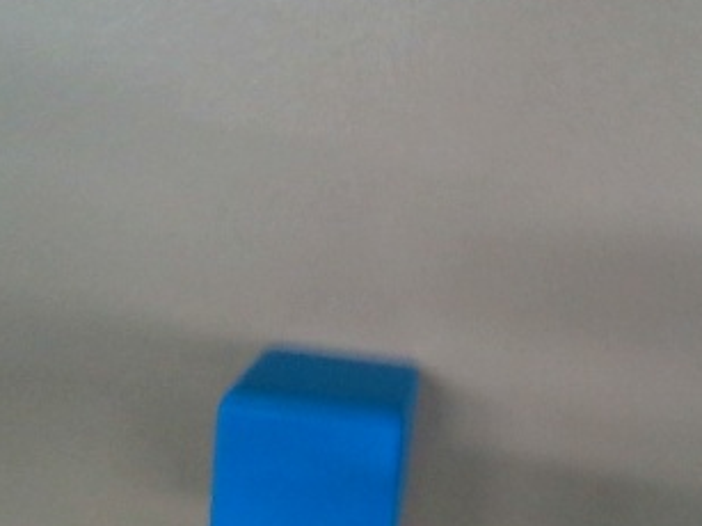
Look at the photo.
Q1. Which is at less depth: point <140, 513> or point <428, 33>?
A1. point <428, 33>

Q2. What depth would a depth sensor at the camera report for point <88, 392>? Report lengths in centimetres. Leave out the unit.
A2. 29.5

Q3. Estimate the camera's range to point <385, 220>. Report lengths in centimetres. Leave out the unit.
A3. 27.0

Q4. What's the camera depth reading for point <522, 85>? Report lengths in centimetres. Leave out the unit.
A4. 25.5

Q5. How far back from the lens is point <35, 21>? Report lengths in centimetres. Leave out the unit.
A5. 27.4

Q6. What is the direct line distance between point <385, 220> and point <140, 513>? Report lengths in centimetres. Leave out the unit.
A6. 12.7

